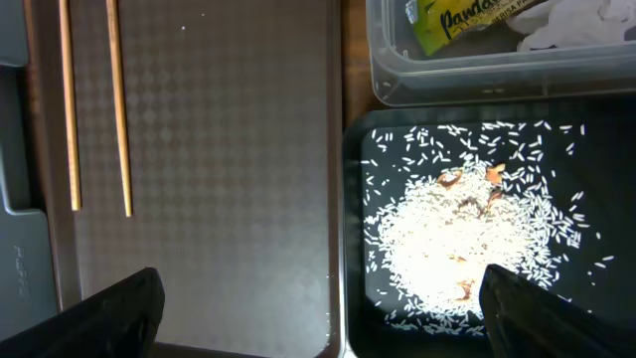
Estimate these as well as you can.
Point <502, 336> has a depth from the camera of 8.5 centimetres.
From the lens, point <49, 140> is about 33.5 centimetres away.
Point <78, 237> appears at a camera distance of 33.7 centimetres.
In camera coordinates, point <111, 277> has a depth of 33.2 centimetres.
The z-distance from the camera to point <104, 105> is 31.5 centimetres.
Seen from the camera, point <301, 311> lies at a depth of 28.5 centimetres.
